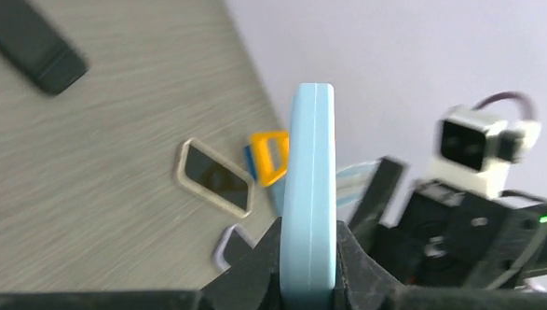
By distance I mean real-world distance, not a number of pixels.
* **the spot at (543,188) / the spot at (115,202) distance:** 74.2 cm.
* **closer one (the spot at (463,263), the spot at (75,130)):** The spot at (463,263).
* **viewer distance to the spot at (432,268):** 29.3 cm.
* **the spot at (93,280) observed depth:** 45.8 cm.
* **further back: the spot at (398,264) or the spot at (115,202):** The spot at (115,202).
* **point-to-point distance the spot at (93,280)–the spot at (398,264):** 33.8 cm.
